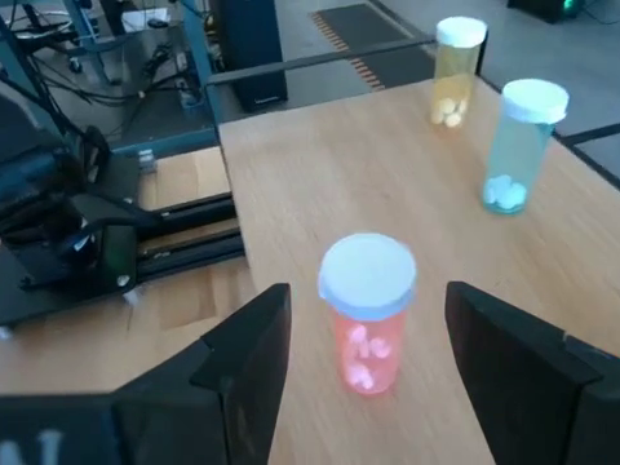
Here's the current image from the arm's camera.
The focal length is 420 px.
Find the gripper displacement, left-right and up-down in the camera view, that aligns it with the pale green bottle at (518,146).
Approximately 7.3 cm to the right and 2.3 cm up.
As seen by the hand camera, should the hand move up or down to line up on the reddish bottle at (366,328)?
Go down.
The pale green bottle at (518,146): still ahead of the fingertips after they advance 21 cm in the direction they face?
nope
